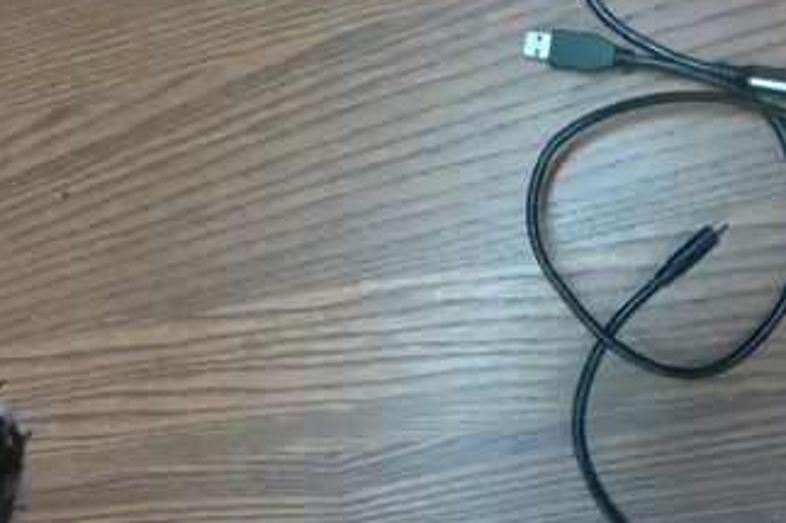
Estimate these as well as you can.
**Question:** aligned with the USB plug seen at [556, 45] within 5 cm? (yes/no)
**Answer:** no

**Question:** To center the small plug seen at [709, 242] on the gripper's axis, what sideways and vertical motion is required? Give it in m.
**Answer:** right: 0.120 m / down: 0.091 m

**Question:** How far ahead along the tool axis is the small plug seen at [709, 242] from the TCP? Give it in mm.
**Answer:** around 212 mm

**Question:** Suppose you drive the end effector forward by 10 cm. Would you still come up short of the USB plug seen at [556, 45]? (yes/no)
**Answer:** yes

